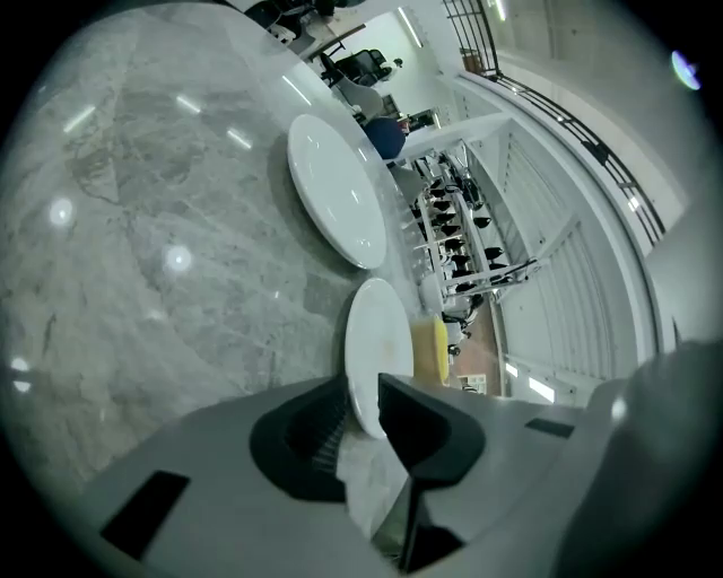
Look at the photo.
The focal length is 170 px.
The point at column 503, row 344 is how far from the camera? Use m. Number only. 3.947
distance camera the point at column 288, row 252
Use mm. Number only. 92
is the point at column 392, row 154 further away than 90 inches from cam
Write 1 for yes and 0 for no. 0
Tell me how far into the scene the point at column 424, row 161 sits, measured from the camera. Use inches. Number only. 71.6
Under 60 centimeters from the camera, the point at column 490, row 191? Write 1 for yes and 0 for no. 0
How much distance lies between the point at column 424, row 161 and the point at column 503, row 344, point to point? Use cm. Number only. 510.6
